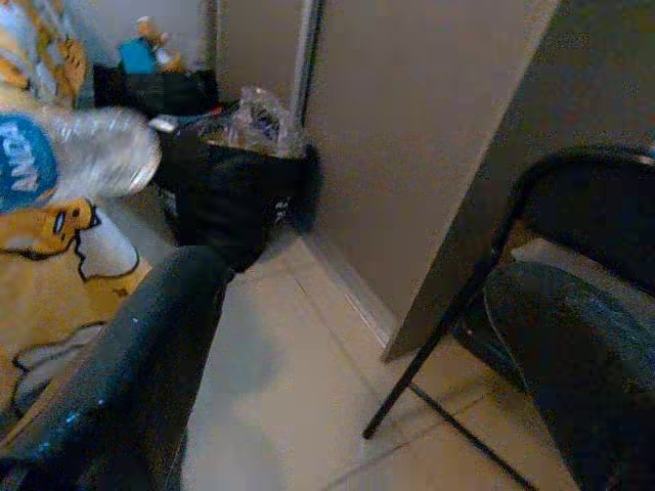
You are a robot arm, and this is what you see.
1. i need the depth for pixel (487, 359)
0.656 m
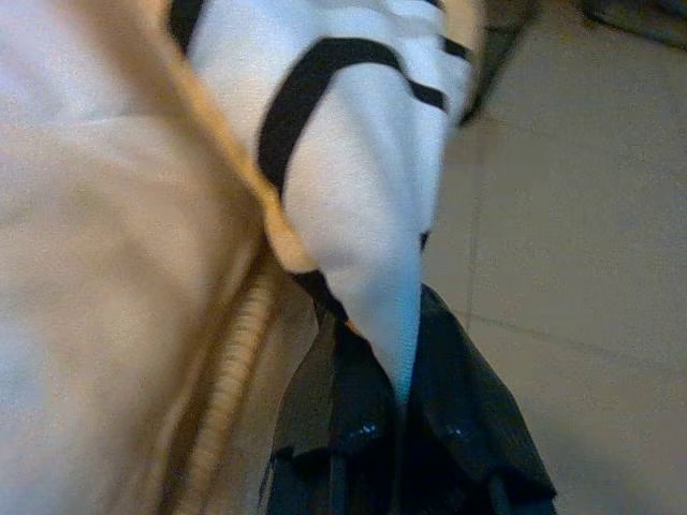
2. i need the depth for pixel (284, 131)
0.061 m
